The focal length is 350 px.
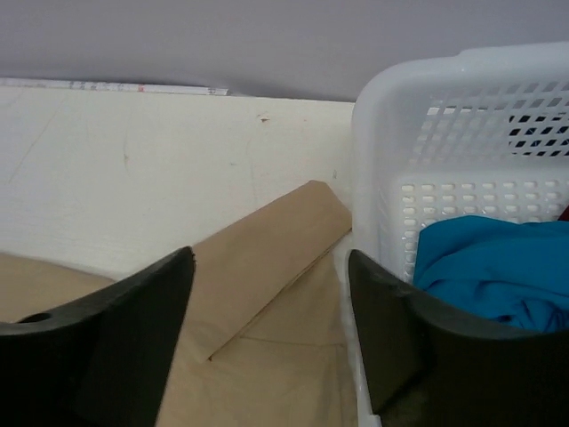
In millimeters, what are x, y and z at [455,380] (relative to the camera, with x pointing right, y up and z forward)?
(30, -29, 61)

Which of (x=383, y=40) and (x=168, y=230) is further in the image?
(x=168, y=230)

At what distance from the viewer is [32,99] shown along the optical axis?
34.3 centimetres

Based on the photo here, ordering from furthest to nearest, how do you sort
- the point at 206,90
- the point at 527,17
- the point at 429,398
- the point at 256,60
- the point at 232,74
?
the point at 206,90, the point at 232,74, the point at 256,60, the point at 527,17, the point at 429,398

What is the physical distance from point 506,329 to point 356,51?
0.230 metres

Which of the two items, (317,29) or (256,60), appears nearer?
(317,29)

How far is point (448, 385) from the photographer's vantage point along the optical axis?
2.51 inches

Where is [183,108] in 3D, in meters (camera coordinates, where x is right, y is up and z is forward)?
(-0.094, 0.103, 0.323)

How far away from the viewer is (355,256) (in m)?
0.143

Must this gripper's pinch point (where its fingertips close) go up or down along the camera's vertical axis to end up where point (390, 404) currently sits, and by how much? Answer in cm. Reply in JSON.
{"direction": "down", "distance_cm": 3.4}

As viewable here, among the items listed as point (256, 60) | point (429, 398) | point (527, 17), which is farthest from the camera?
point (256, 60)

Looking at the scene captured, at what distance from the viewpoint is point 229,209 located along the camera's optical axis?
0.302 meters

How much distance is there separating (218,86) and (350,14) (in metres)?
0.147

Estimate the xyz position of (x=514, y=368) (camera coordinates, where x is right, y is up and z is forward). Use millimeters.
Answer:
(33, -22, 50)

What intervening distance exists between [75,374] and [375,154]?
0.170 metres

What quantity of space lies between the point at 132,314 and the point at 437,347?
0.075 metres

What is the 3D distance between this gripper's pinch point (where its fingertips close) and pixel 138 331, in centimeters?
6.5

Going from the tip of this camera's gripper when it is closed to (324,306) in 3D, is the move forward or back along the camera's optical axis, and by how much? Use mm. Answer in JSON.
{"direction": "forward", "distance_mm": 130}

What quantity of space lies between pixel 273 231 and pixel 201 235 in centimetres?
6.3

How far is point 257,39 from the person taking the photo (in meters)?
0.251

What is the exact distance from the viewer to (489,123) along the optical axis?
23.2cm

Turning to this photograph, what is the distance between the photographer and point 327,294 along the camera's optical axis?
0.921 ft

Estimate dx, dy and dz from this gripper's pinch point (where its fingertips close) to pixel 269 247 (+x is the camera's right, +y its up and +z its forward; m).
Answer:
(-0.006, -0.008, 0.143)

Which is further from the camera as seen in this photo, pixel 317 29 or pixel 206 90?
pixel 206 90

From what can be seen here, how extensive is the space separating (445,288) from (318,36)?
0.194m

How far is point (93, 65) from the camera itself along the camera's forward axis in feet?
1.023

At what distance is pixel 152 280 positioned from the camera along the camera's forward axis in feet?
0.348
